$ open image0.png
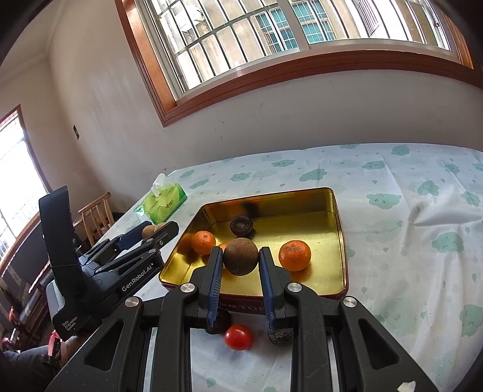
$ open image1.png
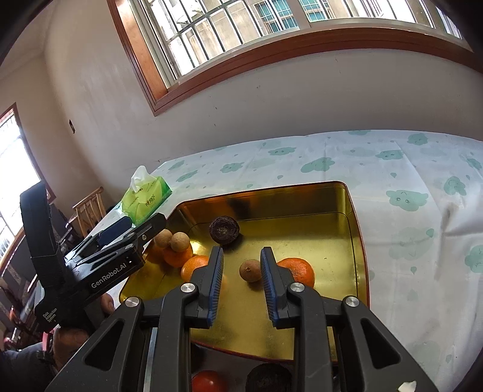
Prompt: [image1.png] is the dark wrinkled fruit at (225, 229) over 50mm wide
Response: no

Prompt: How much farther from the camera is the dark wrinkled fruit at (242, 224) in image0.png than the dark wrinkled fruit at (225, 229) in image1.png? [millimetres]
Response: 74mm

